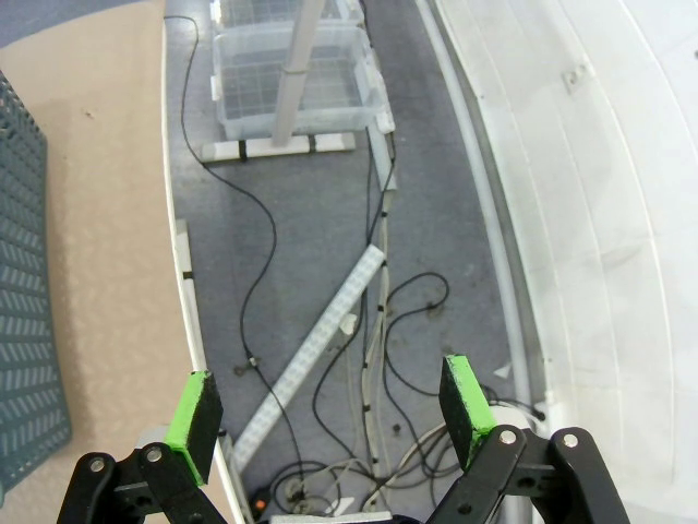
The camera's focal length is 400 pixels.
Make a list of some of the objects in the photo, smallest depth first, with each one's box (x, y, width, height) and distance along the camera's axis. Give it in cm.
- blue plastic basket: [0, 72, 71, 433]; 19.0 cm
- black cable: [269, 461, 72, 52]; 109.1 cm
- white power strip: [233, 246, 152, 226]; 115.2 cm
- black cable: [425, 439, 36, 40]; 119.4 cm
- black cable: [479, 383, 21, 22]; 128.5 cm
- clear plastic storage box: [213, 25, 179, 116]; 134.1 cm

